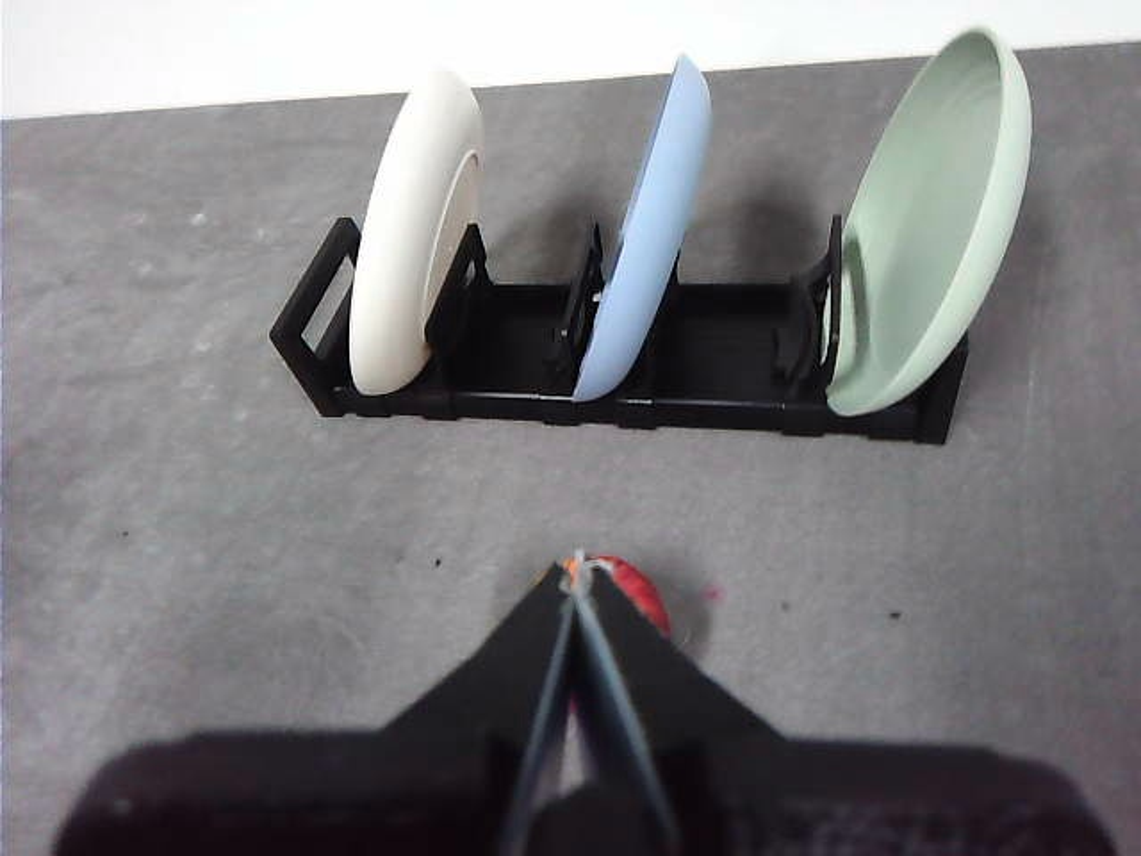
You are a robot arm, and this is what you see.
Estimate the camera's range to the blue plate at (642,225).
14.6 inches
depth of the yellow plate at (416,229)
16.1 inches
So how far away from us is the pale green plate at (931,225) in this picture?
17.1 inches
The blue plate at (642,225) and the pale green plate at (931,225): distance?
6.8 inches
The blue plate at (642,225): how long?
6.7 inches
